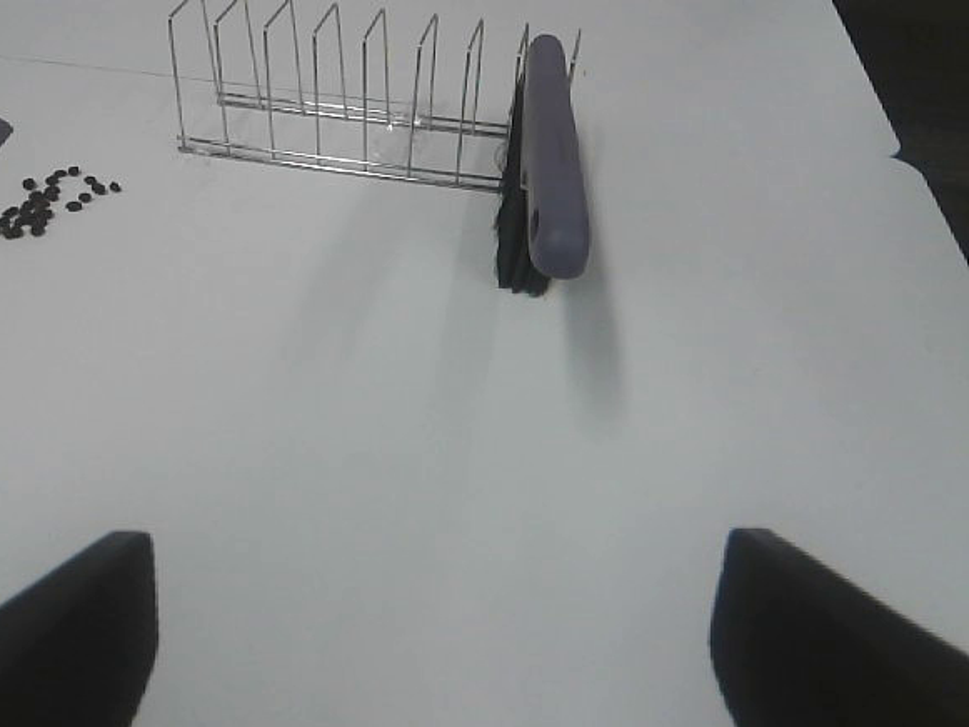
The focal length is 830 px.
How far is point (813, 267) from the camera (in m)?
0.591
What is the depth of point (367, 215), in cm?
61.1
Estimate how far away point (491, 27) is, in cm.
84.3
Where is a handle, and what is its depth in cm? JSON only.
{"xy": [559, 225], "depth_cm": 38.4}
